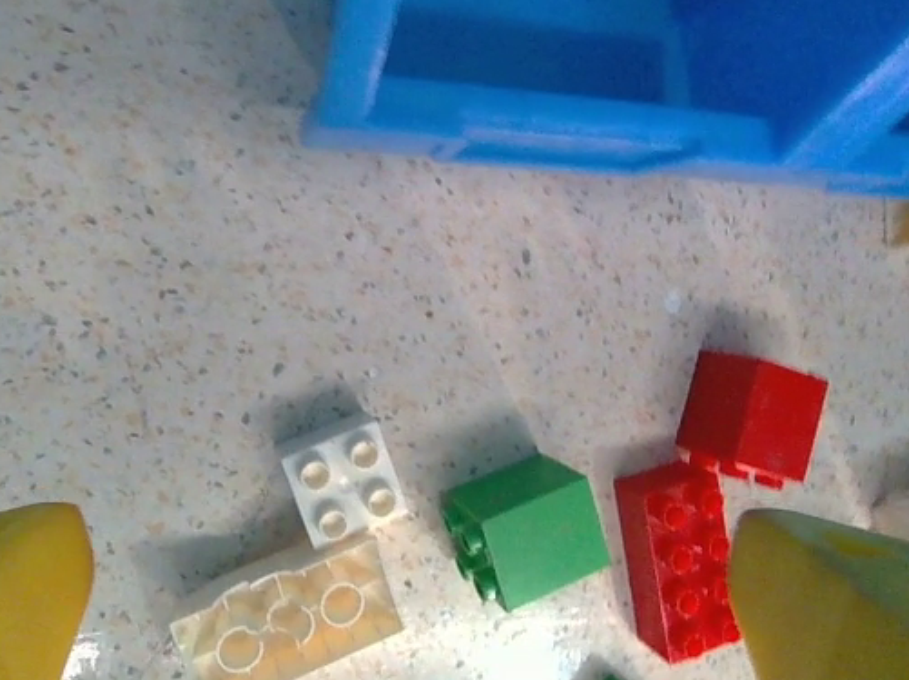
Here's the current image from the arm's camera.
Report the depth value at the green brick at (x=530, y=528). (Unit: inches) 8.6
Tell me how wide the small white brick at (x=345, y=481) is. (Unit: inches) 1.2
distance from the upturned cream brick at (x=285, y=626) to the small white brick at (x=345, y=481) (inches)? 1.8
